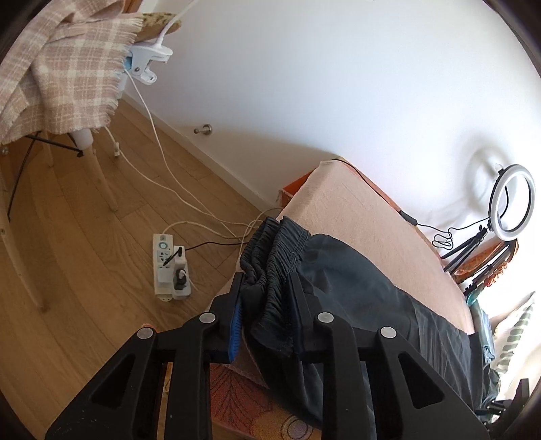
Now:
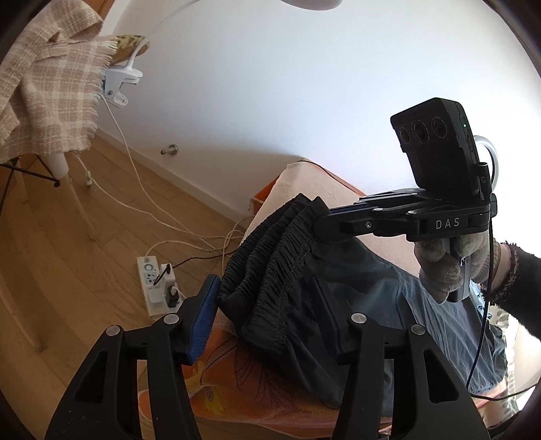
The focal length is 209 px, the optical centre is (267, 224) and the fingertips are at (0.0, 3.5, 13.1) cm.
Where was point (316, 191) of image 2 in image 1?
[344, 195]
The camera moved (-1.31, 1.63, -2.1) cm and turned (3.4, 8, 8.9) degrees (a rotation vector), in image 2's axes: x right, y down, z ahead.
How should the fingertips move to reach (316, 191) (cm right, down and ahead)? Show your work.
Same point in image 1: (344, 195)
Lens distortion: small
Corrected for the turn = (344, 195) rotated by (-3.4, -8, -8.9) degrees = (308, 200)
Disparity in y = 200 - 191 = 9 px, too small to triangulate
Estimated depth: about 36.5 cm
Right of the camera: about 8.9 cm
Down from the camera: about -6.1 cm
From the fingertips = (right, down, depth) - fingertips = (8.9, -6.1, 36.5) - (0.0, 3.5, 13.1) = (8.9, -9.6, 23.4) cm
Between the fingers? no
